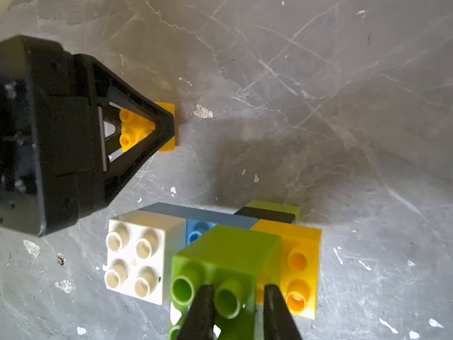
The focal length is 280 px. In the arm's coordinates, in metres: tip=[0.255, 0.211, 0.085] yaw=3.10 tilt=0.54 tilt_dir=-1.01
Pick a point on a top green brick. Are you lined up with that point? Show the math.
Top green brick: pixel (227, 256)
Where the gripper would land: (237, 299)
Offset right in the image ≈ -0.002 m
Offset up in the image ≈ 0.015 m
Image right, in the arm's axes = (cos(yaw), sin(yaw)) = (cos(3.10), sin(3.10)) = (-0.999, 0.042)
Image up, in the arm's axes = (-sin(yaw), cos(yaw)) = (-0.042, -0.999)
Move = offset right × image right + offset up × image up = -0.002 × (-0.999, 0.042) + 0.015 × (-0.042, -0.999) = (0.001, -0.015) m
Target = tip + move = (0.255, 0.211) + (0.001, -0.015) = (0.256, 0.196) m
Distance to move = √(0.001² + (-0.015)²) = 0.015 m
Lined up (within 0.02 m)? 0.015 < 0.02, so yes
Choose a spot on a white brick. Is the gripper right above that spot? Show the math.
White brick: pixel (141, 260)
Where the gripper would land: (237, 299)
Offset right in the image ≈ -0.048 m
Offset up in the image ≈ -0.001 m
Image right, in the arm's axes = (cos(yaw), sin(yaw)) = (cos(3.10), sin(3.10)) = (-0.999, 0.042)
Image up, in the arm's axes = (-sin(yaw), cos(yaw)) = (-0.042, -0.999)
Move = offset right × image right + offset up × image up = -0.048 × (-0.999, 0.042) + (-0.001) × (-0.042, -0.999) = (0.048, -0.001) m
Target = tip + move = (0.255, 0.211) + (0.048, -0.001) = (0.303, 0.210) m
Distance to move = √(0.048² + (-0.001)²) = 0.048 m
Lined up (within 0.02 m)? 0.048 ≥ 0.02, so no
